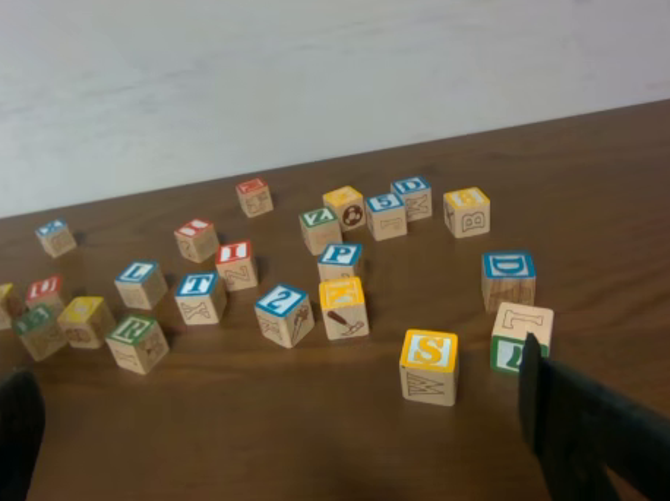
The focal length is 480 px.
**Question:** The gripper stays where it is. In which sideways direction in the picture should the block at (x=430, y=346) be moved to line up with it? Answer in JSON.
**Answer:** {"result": "left"}

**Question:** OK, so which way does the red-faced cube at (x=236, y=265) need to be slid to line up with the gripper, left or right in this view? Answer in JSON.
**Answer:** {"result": "right"}

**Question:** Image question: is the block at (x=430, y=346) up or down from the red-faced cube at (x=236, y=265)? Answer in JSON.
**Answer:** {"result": "down"}

